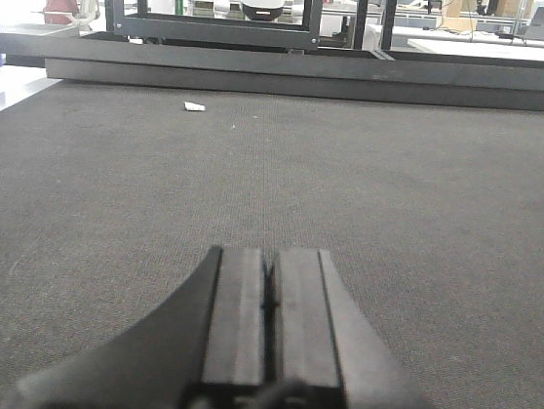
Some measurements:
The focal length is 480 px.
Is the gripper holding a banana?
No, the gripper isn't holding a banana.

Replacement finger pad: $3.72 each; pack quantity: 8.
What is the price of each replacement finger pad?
Each replacement finger pad costs $3.72.

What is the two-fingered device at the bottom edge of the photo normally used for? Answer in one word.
Gripping

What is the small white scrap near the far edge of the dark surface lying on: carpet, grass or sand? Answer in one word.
Carpet

In this image, which is closer: the scrap at pixel (194, 107) or point (115, 272)?
point (115, 272)

